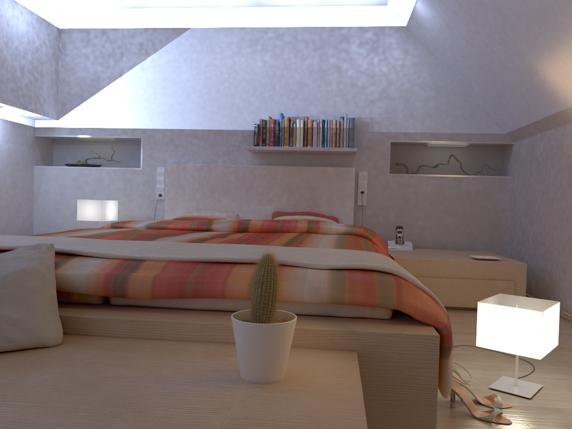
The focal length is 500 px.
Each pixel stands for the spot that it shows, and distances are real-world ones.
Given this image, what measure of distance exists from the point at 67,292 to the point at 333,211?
9.56 feet

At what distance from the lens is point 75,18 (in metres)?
4.50

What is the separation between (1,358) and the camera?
1.15 meters

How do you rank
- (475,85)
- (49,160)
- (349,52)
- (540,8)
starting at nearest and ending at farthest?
(540,8) → (475,85) → (349,52) → (49,160)

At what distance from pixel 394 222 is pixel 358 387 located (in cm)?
332

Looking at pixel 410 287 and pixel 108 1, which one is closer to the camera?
pixel 410 287

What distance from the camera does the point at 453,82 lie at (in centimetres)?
417

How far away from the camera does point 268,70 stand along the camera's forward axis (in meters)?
4.33

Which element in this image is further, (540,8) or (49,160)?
(49,160)

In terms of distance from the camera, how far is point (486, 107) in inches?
160

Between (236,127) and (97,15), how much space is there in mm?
1637

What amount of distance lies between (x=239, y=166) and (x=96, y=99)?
1470mm

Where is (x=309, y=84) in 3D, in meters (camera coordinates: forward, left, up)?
(4.30, -0.21, 1.13)

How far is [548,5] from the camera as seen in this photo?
8.10ft

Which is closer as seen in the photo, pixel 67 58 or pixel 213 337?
pixel 213 337

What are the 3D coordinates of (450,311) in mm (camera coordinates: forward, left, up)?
(3231, -1073, -636)

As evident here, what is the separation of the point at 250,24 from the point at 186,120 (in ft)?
3.30

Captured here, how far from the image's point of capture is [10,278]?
4.17ft

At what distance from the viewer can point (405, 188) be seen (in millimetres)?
4232

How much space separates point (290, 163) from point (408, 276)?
2.95 m

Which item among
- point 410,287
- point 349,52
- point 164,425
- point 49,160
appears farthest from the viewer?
point 49,160

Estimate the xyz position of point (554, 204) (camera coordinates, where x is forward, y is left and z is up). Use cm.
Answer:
(332, -180, 7)

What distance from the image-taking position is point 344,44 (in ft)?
14.0
